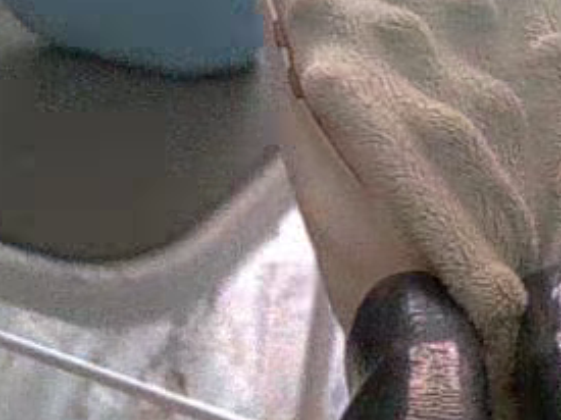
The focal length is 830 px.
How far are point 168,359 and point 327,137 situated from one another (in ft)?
2.947

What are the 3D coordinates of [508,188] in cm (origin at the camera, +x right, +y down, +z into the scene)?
(2.8, -0.3, 10.0)

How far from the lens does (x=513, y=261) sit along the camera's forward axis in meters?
0.096

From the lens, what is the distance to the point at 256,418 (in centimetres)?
89.5

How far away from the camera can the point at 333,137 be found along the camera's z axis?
106 mm

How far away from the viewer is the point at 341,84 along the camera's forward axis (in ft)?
0.348

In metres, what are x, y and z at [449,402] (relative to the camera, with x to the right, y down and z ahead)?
(0.014, 0.016, 0.066)

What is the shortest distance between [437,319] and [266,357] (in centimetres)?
89.6

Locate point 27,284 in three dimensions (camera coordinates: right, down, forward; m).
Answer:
(-0.138, 0.043, 0.494)

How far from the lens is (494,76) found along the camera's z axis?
0.398 feet

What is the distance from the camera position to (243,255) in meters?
0.523

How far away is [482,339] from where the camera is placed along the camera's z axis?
0.083 m

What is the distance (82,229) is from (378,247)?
1.397 ft

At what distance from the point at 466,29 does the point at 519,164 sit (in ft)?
0.088

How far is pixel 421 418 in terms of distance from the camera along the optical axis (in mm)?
64

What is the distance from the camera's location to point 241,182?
0.533m
